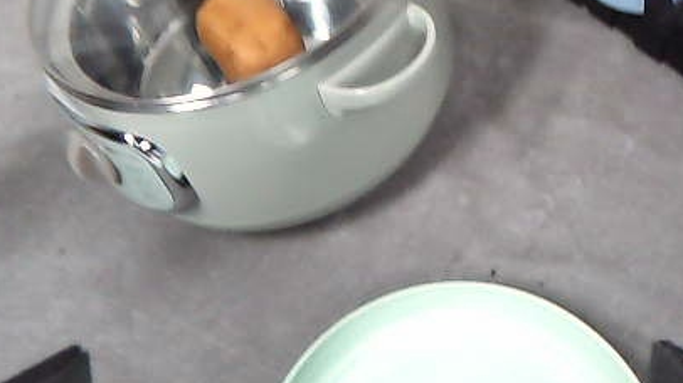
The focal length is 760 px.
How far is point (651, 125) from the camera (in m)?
0.475
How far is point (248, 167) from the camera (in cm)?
41.8
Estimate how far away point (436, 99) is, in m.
0.474
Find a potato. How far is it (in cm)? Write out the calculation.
Position in the image: (248, 32)
Edges: (206, 48), (283, 9)
Span in the image = √((283 - 206)² + (48 - 9)²) = 86 px
True span ≈ 5.6 cm
Depth = focal length · true span / span in the image = 760 · 5.6 / 86 = 49.5 cm
